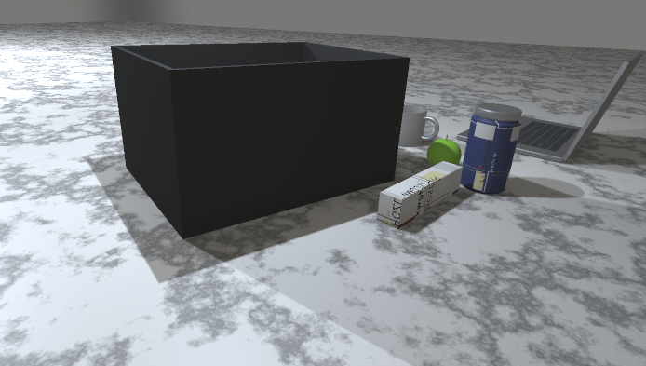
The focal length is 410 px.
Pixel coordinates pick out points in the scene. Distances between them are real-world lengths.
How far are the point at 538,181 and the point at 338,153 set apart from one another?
414 millimetres

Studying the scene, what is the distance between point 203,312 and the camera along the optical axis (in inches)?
16.43

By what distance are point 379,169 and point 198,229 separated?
0.34 meters

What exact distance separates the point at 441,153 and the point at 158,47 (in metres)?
0.56

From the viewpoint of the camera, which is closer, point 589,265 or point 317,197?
point 589,265

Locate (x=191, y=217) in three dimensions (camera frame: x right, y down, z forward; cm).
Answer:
(-17.3, 4.5, 53.6)

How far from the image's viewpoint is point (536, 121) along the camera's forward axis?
3.961ft

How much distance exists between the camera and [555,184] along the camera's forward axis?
0.80m

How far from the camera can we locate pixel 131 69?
1.921 feet

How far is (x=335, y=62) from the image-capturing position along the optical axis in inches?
23.41

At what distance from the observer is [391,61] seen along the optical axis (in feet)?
2.17

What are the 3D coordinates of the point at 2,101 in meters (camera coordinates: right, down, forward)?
(-0.954, -0.243, 1.170)

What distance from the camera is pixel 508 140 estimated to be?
69.5 centimetres

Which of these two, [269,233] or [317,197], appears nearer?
[269,233]

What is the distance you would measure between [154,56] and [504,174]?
639 mm

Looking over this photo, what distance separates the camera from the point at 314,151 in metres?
0.63
